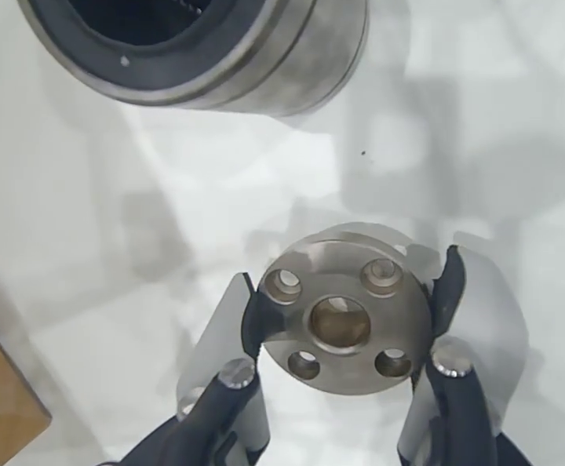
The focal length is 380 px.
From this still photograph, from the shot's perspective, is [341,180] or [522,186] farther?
[341,180]

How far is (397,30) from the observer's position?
0.362 feet

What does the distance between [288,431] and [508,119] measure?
0.506 feet

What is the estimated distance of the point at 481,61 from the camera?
0.104m

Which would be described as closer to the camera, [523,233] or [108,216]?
[523,233]

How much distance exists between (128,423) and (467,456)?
197 millimetres

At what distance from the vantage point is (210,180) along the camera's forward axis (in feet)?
0.481

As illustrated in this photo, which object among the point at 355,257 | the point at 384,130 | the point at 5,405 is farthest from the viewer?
the point at 5,405

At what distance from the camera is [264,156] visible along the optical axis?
0.448 feet

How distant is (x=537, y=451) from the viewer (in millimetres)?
123

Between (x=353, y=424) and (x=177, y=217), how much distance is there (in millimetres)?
113

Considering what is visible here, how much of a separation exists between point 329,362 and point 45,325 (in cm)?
16.4

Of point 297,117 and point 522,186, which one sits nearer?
point 522,186

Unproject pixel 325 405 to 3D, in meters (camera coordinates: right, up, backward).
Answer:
(0.017, -0.075, -0.155)

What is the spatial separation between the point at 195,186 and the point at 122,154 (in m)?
0.032

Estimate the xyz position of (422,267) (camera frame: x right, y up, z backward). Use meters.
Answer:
(0.047, -0.012, -0.123)

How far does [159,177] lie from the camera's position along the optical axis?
0.504 ft

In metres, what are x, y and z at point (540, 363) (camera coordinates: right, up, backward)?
(0.090, -0.045, -0.116)

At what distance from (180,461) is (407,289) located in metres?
0.065

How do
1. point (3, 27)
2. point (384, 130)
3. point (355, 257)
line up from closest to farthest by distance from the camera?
point (355, 257) → point (384, 130) → point (3, 27)

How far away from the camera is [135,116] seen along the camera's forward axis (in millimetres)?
150

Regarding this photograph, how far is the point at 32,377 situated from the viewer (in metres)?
0.216

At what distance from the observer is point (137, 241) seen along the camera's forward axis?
0.166 m
